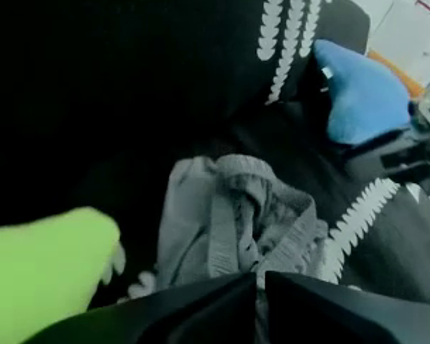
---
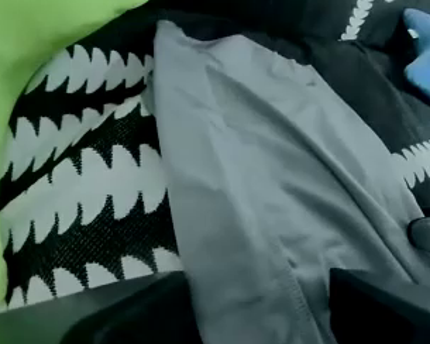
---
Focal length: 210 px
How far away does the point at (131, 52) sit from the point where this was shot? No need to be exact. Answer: about 20 cm
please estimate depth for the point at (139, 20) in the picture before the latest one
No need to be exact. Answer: about 18 cm
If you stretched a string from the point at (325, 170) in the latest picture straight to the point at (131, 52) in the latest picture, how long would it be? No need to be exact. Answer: about 21 cm
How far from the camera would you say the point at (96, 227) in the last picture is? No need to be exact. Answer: about 11 cm
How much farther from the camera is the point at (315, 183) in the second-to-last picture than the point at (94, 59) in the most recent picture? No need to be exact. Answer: 16 cm
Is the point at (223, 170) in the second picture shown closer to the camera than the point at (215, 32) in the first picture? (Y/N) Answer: Y
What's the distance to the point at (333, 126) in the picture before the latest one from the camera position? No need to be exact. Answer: about 38 cm
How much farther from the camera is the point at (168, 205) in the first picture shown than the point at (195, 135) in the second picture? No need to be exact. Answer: 13 cm
